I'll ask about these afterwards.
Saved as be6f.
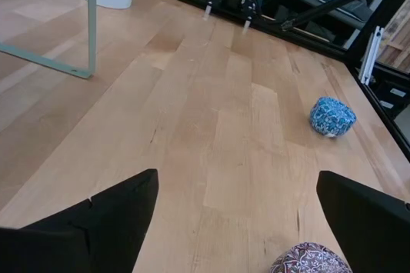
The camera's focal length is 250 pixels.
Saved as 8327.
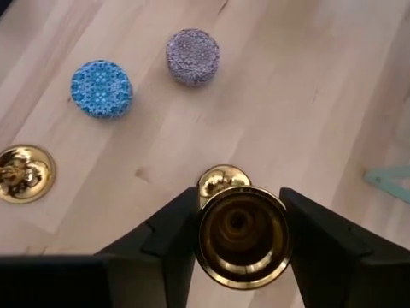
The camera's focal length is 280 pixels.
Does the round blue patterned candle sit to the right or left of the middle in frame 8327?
Left

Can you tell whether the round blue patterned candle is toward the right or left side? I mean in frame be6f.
Right

